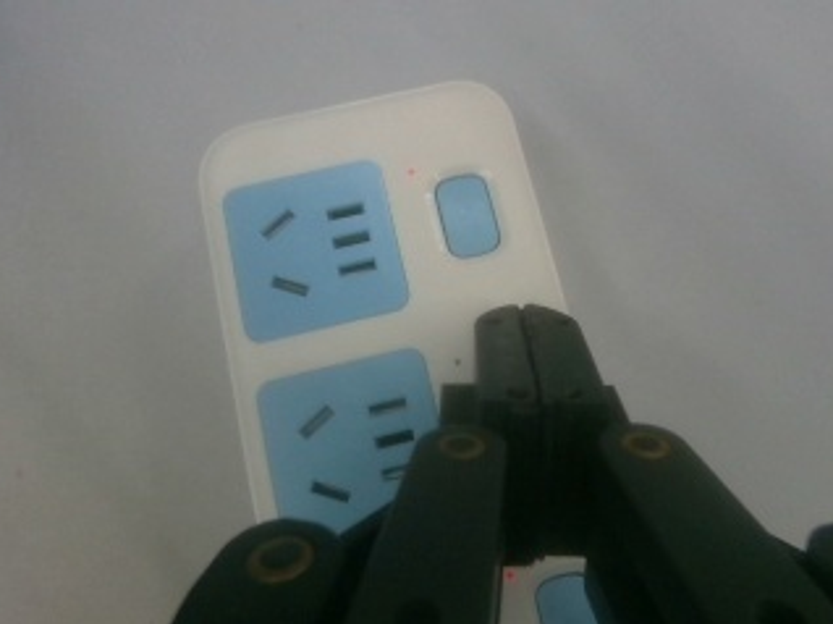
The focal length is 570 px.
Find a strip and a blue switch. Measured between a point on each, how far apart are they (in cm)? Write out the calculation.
Strip: pixel (365, 145), depth: about 12.4 cm
Blue switch: pixel (467, 216), depth: about 12.2 cm
Difference in the image plane: about 2.7 cm
Depth difference = 12.4 - 12.2 = 0.2 cm
Distance = sqrt(difference in the image plane^2 + depth difference^2) = sqrt(2.7^2 + 0.2^2) = 2.7 cm
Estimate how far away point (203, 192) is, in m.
0.12
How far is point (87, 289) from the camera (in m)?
0.15
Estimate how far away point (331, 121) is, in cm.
12.5
